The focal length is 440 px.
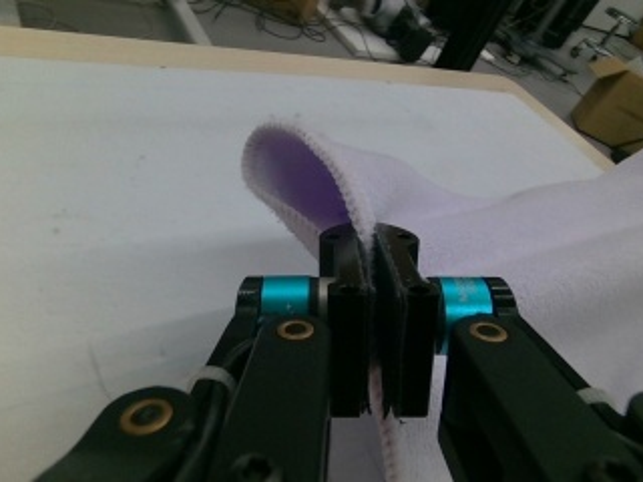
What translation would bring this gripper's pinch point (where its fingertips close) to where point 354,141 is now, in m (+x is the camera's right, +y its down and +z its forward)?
(0.014, -0.078, 0.194)

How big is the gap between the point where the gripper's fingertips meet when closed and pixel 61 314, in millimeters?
115

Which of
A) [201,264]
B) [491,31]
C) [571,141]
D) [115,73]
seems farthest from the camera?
[491,31]

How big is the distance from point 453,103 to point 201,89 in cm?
24.5

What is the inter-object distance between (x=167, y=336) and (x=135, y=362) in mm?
15

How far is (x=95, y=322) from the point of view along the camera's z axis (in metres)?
0.160

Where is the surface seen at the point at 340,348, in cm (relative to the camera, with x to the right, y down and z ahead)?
(0.4, 2.1, 8.4)

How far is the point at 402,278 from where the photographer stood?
0.084m

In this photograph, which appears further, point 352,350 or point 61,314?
point 61,314

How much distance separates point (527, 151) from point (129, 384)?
0.380m

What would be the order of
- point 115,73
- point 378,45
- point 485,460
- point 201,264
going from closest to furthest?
point 485,460 < point 201,264 < point 115,73 < point 378,45

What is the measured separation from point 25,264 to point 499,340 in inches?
6.74

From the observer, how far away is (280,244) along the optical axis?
0.714 feet

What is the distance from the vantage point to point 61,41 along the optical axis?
281mm

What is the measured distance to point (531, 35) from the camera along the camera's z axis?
126.34 inches

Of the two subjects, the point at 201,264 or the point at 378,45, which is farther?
the point at 378,45

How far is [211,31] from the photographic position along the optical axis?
1.764m

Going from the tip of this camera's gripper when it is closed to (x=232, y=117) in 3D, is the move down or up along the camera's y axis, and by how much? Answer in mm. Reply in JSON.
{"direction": "up", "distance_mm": 86}

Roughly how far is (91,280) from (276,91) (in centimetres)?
20.2

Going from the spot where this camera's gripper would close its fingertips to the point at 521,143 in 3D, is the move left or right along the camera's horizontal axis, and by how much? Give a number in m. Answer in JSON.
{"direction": "right", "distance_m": 0.178}

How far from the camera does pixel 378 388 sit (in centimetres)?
9.0

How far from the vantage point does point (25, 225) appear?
0.177m

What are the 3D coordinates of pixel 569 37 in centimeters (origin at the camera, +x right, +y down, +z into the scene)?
(206.2, -169.5, 359.3)

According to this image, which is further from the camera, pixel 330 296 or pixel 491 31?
pixel 491 31

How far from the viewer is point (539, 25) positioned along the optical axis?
3181mm

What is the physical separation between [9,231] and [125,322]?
2.43 inches

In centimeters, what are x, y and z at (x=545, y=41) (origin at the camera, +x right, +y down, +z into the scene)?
(172.7, -154.2, 333.7)
